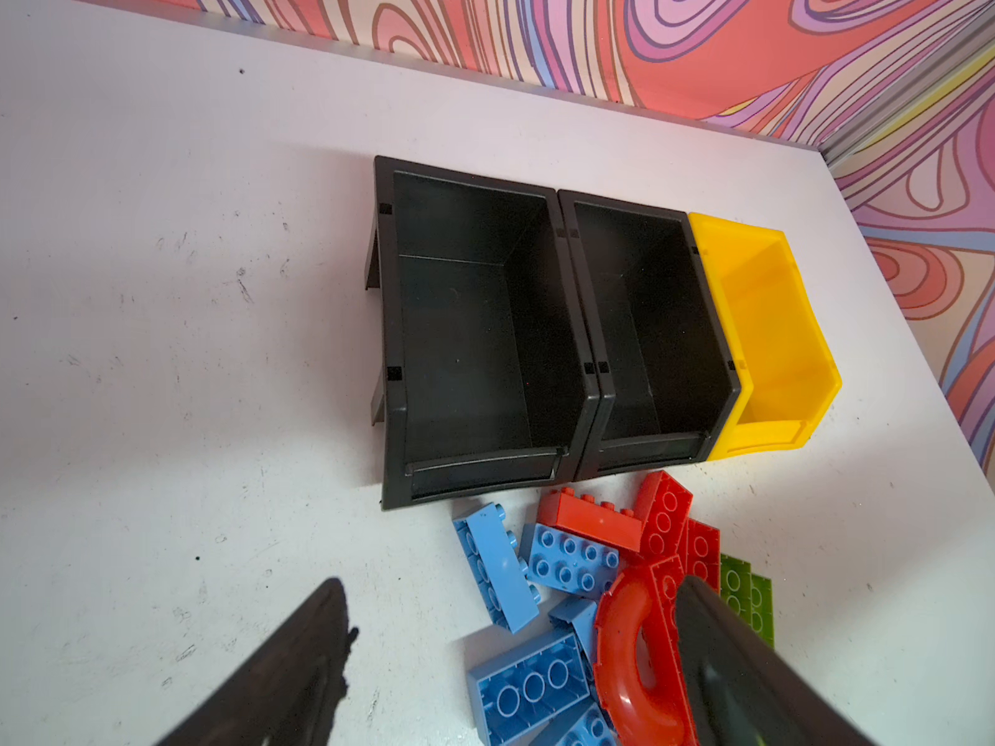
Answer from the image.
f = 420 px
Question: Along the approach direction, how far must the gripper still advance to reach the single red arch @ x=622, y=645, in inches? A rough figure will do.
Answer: roughly 3 inches

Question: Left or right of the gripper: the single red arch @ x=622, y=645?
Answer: right

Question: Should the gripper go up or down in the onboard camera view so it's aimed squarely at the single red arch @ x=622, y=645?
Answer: down

